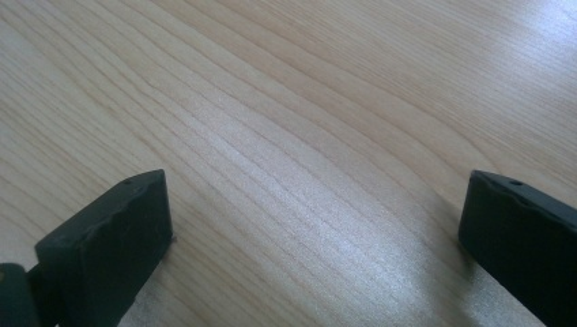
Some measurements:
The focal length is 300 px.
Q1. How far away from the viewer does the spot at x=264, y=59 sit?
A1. The depth is 5.2 in.

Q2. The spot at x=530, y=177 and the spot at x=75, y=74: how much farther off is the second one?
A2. Around 0.9 in, I think.

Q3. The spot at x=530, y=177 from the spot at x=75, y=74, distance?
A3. roughly 7.3 in

